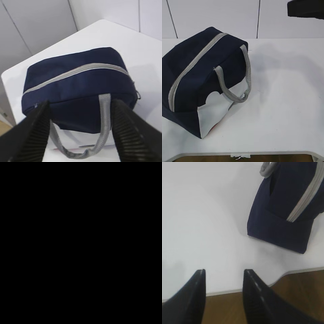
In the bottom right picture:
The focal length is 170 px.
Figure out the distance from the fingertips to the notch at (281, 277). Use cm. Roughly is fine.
26 cm.
